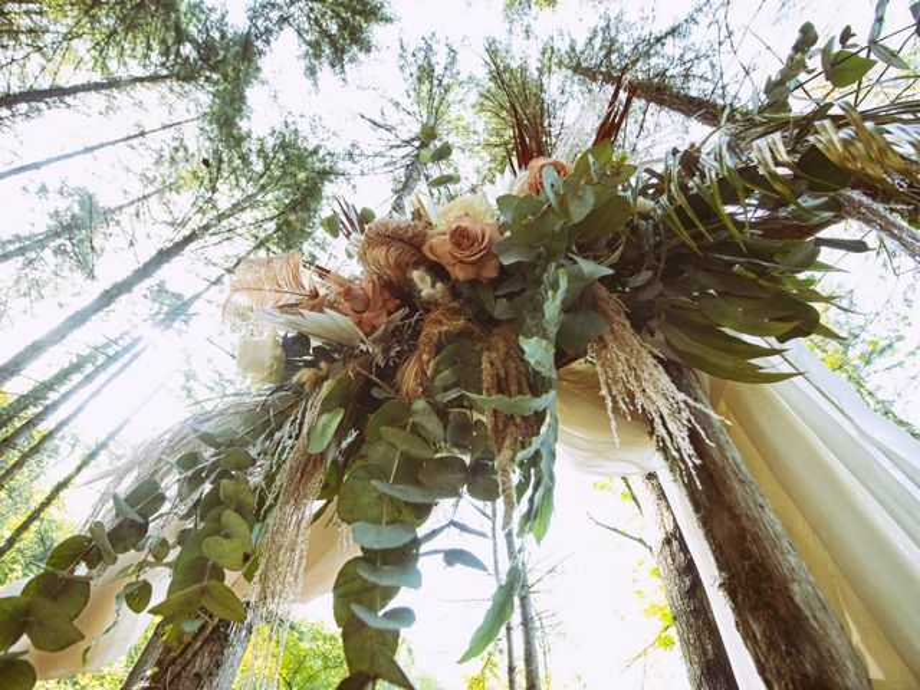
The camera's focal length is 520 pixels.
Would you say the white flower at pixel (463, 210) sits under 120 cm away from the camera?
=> yes
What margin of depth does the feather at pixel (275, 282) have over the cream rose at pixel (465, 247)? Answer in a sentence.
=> The distance from the camera to the feather at pixel (275, 282) minus the distance to the cream rose at pixel (465, 247) comes out to 10.4 cm.
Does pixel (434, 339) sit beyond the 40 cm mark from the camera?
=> yes
